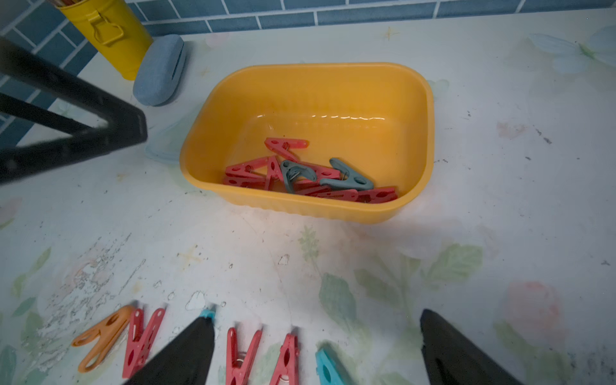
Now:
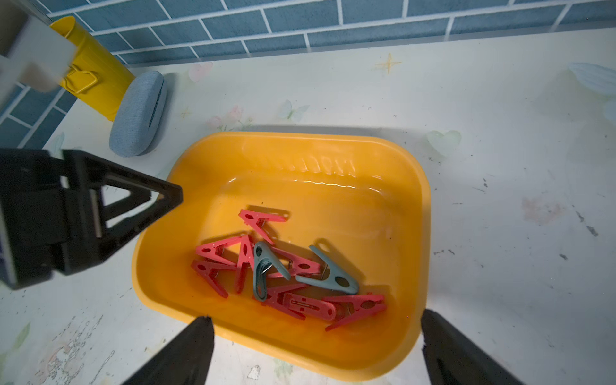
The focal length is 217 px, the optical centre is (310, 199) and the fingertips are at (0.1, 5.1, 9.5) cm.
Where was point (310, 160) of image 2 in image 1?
[328, 94]
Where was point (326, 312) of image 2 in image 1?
[350, 196]
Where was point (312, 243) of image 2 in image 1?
[329, 161]
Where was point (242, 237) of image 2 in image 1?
[269, 158]
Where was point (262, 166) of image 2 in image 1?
[284, 103]
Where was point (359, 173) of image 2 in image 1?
[370, 103]
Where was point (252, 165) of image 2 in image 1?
[274, 103]
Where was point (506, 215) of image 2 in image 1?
[485, 134]
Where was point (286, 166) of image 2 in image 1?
[305, 103]
